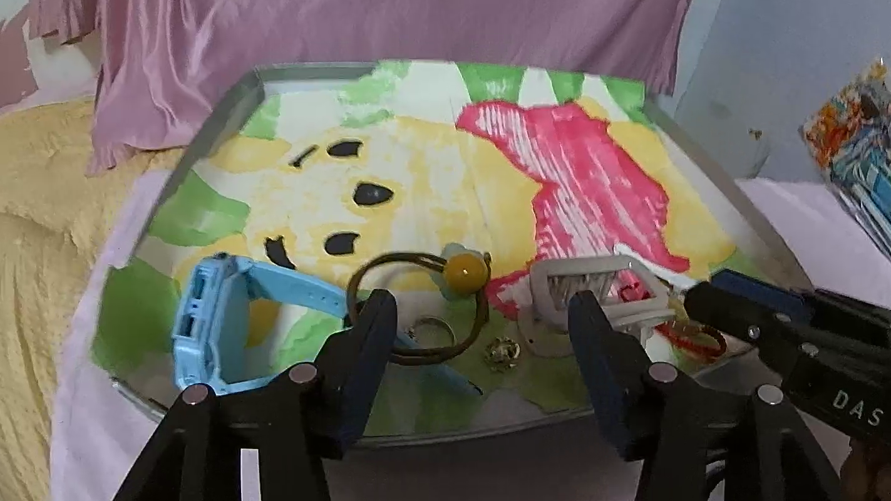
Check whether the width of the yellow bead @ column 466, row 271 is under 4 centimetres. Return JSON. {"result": true}
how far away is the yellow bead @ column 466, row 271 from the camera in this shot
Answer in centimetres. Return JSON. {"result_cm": 15.5}
